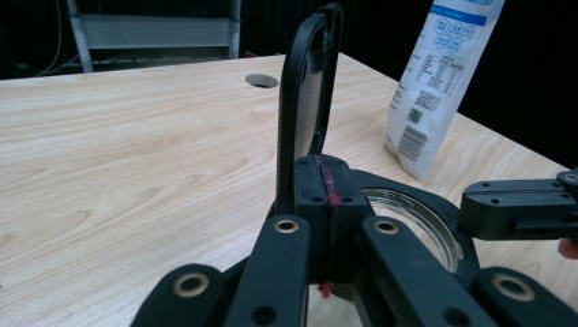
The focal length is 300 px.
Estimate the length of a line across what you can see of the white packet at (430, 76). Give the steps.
Actual size ≈ 6.1 cm
Edge pixels: (407, 66), (464, 91)
Apparent size = √((464 - 407)² + (91 - 66)²) = 62 px
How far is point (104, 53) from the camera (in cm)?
141.0
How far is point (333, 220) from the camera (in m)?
0.078
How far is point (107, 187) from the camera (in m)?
0.233
